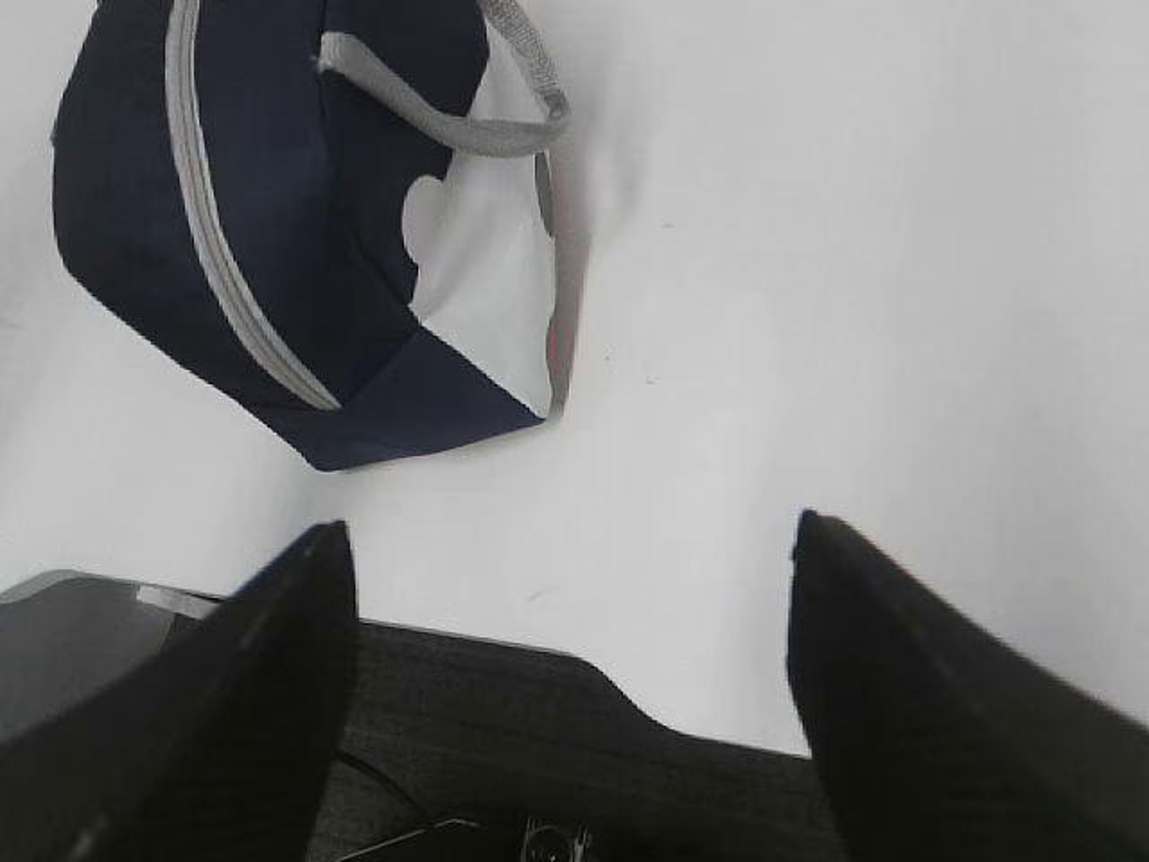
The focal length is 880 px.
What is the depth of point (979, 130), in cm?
47.1
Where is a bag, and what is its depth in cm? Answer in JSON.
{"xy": [284, 193], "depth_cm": 32.1}
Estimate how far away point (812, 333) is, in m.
0.45
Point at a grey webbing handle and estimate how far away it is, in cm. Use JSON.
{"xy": [505, 139], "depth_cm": 37.6}
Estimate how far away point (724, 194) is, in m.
0.50
